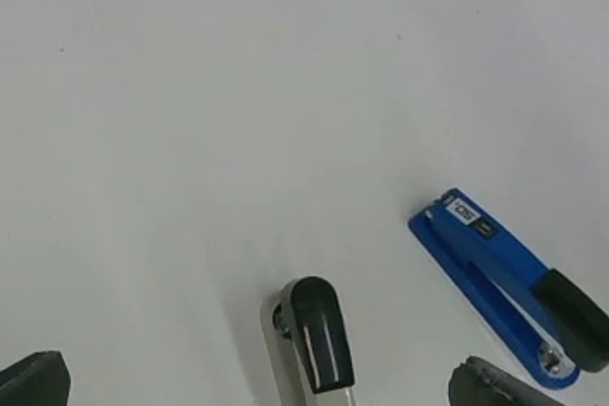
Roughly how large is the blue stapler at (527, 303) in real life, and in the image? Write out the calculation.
Actual size ≈ 14.3 cm
Edge pixels: (430, 206), (594, 371)
Apparent size = √((594 − 430)² + (371 − 206)²) = 233 px
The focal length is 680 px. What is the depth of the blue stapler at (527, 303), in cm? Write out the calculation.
Distance from the camera = focal length × actual size / apparent size = 680 × 14.3 / 233 = 41.7 cm
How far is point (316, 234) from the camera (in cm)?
45.2
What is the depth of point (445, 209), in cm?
43.6
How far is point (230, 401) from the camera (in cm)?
40.8
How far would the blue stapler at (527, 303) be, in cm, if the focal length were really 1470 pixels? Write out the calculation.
Distance from the camera = focal length × actual size / apparent size = 1470 × 14.3 / 233 = 90.2 cm
